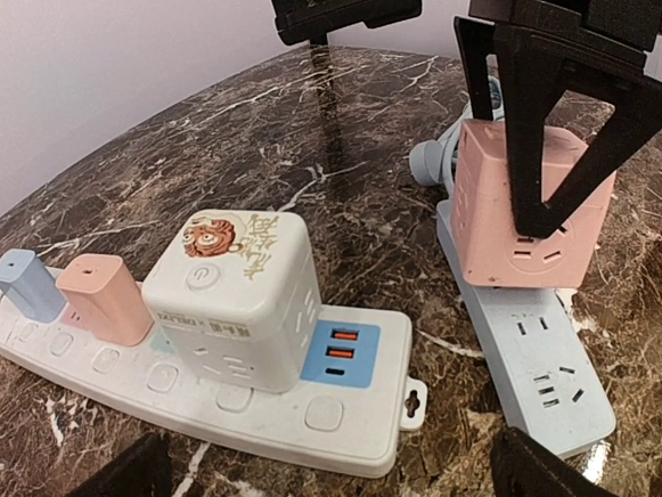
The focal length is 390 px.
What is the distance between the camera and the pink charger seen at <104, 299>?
0.167 meters.

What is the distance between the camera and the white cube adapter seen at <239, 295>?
0.128 meters.

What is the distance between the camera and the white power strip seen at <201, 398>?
0.164 meters.

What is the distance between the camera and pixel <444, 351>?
0.201 meters.

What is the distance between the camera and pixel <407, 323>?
0.183 meters.

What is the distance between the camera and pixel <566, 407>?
0.139 meters.

